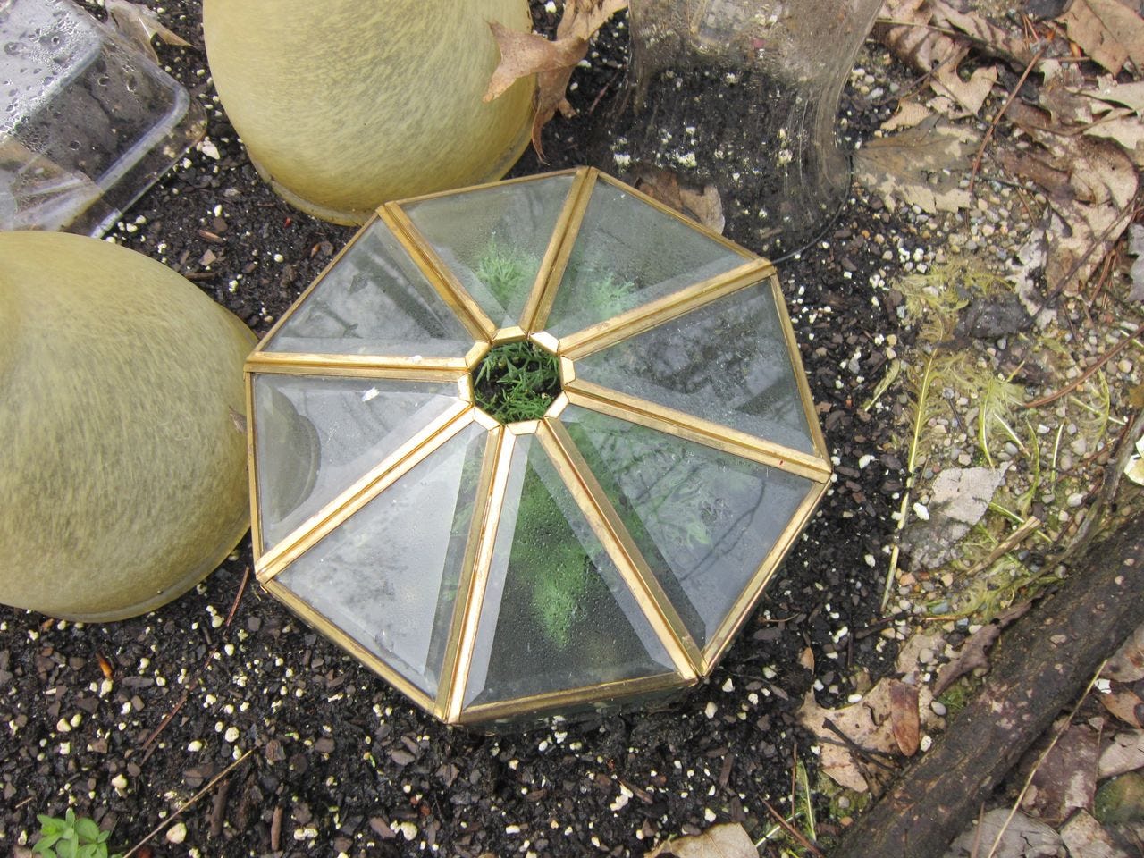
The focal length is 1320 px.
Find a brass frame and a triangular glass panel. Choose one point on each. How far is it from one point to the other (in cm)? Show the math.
Brass frame: at (551, 448), depth ≈ 63.9 cm
Triangular glass panel: at (400, 563), depth ≈ 66.0 cm
Difference in the image plane ≈ 9.6 cm
Depth difference = 66.0 - 63.9 = 2.1 cm
Total distance = √(difference in the image plane² + depth difference²) = √(9.6² + 2.1²) = 9.8 cm
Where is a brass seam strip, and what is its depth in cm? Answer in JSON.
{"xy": [468, 573], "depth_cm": 64.9}
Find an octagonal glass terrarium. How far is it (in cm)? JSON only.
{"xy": [530, 449], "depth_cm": 64.1}
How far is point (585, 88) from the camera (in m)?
0.927
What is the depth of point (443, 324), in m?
0.672
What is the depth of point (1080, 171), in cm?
92.6
